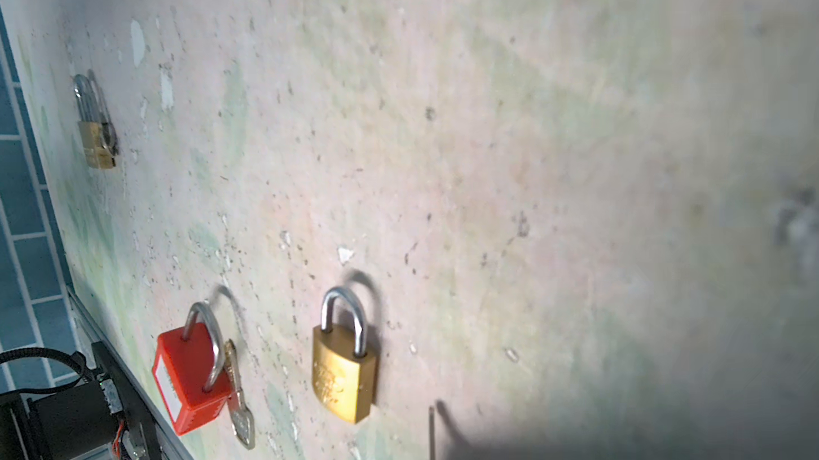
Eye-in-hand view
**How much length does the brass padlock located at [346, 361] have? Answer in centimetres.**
3.6 cm

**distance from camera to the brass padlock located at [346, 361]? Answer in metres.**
0.103 m

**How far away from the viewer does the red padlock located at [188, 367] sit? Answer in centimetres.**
18.2 cm

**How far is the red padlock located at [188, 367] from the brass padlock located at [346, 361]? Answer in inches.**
4.8 in

